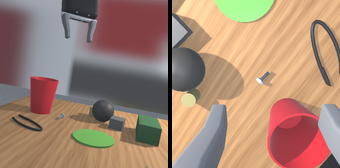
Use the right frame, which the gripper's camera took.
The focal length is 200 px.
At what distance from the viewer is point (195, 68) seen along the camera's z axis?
11.11 inches

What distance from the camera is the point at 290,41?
330 mm

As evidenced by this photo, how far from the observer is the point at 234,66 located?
338 mm

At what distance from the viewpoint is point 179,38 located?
0.297 meters

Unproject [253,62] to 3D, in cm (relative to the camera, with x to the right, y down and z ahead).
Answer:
(-0.4, -3.6, 33.7)

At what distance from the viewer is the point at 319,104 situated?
357mm

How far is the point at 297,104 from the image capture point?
0.995ft

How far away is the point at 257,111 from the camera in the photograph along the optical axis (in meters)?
0.358

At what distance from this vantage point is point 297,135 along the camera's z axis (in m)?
0.338

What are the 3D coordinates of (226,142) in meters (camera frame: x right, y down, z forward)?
(-0.055, 0.108, 0.371)

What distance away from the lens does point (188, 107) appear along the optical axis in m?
0.354

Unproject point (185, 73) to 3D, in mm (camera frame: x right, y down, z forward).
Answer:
(-97, -14, 274)
